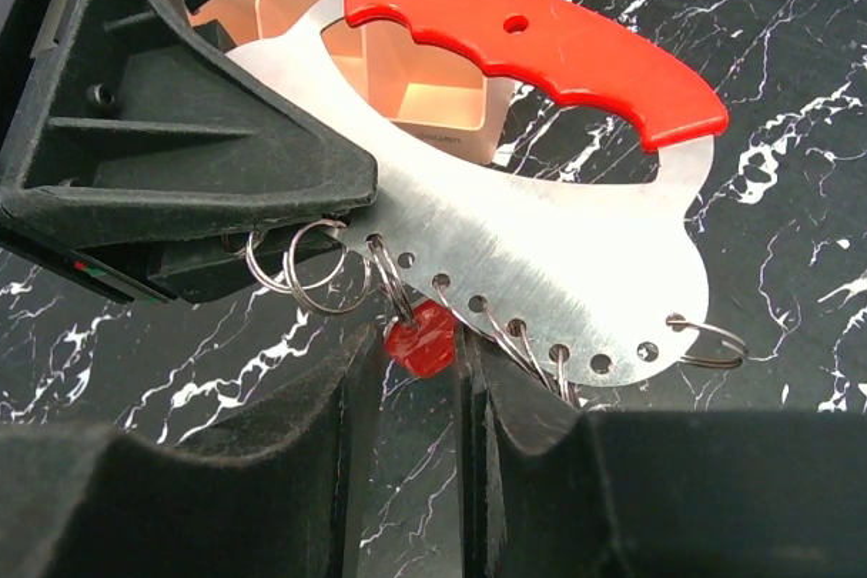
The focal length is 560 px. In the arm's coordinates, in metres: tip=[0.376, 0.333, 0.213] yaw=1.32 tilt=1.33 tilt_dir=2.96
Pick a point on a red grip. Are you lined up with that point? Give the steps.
Red grip: pixel (524, 34)
Where the gripper would land if lowered straight down: (416, 332)
Offset right in the image ≈ 0.037 m
Offset up in the image ≈ 0.068 m
Image right, in the arm's axes = (cos(yaw), sin(yaw)) = (cos(1.32), sin(1.32)) = (0.248, 0.969)
Image up, in the arm's axes = (-sin(yaw), cos(yaw)) = (-0.969, 0.248)
Move = offset right × image right + offset up × image up = 0.037 × (0.248, 0.969) + 0.068 × (-0.969, 0.248) = (-0.057, 0.053) m
Goal = tip + move = (0.376, 0.333) + (-0.057, 0.053) = (0.319, 0.386) m
Distance to move = √((-0.057)² + 0.053²) = 0.078 m
Lined up (within 0.02 m)? 0.078 ≥ 0.02, so no
